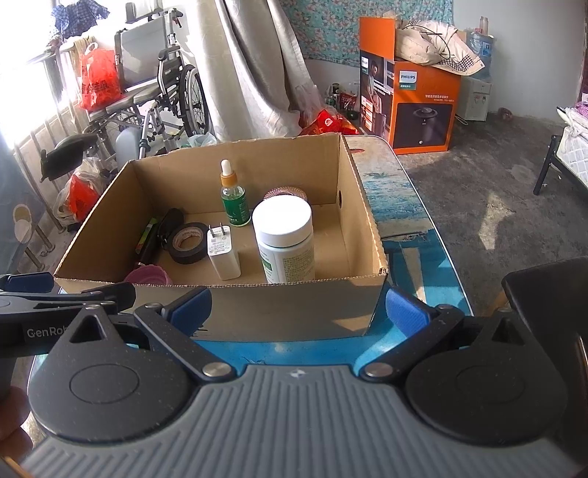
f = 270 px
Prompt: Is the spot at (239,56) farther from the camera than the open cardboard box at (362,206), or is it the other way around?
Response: The spot at (239,56) sits farther back.

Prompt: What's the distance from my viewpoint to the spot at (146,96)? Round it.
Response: I'd estimate 108 cm.

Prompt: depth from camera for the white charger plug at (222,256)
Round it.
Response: Its depth is about 30 cm.

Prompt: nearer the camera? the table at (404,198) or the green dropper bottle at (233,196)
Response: I'd say the green dropper bottle.

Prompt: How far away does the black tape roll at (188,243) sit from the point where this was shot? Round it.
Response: I'd say 37 cm.

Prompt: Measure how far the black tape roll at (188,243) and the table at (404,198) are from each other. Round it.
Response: About 34 cm.

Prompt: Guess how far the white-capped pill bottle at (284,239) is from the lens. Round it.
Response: It's roughly 23 cm from the lens.

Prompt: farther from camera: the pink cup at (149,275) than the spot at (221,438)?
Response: Yes

